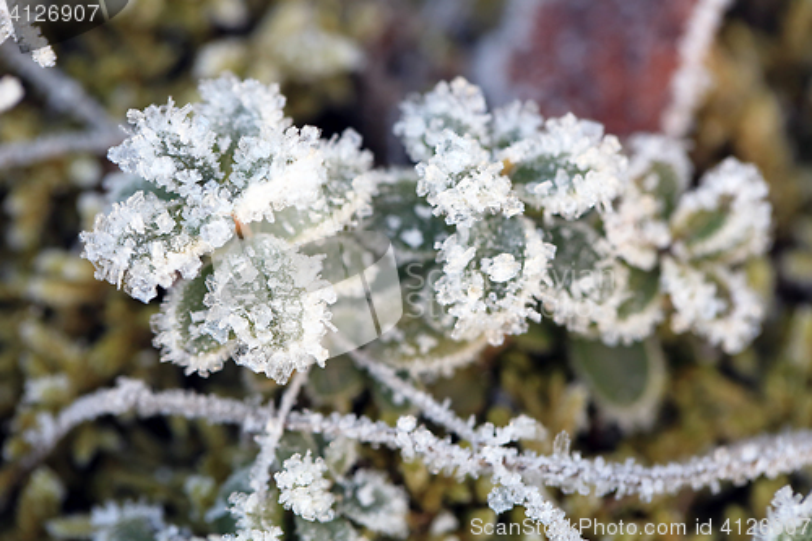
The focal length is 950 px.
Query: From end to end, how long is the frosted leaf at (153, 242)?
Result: 12 mm.
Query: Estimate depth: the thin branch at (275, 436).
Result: 87 mm.
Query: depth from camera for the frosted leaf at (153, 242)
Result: 76 mm.
